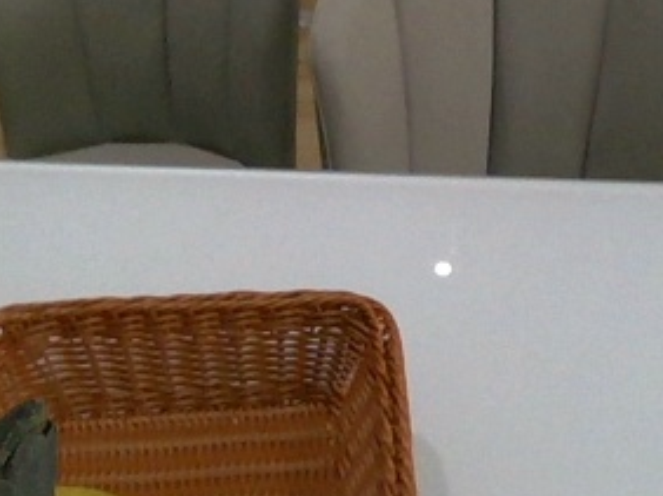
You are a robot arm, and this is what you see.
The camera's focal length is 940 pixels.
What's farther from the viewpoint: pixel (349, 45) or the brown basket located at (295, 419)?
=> pixel (349, 45)
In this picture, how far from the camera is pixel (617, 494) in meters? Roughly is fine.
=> 0.52
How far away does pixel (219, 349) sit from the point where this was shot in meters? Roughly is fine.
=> 0.55
